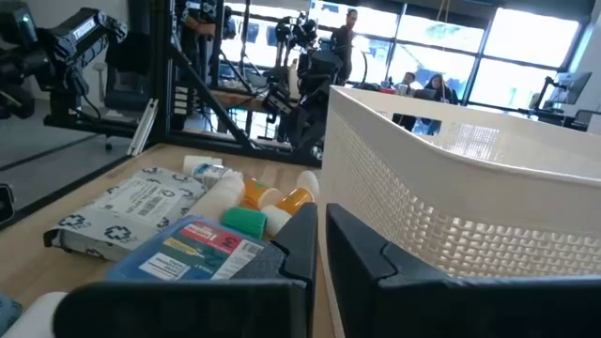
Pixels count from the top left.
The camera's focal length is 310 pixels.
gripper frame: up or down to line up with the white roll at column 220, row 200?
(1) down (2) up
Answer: 1
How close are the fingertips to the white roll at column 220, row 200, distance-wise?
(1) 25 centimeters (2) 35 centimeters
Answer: 2
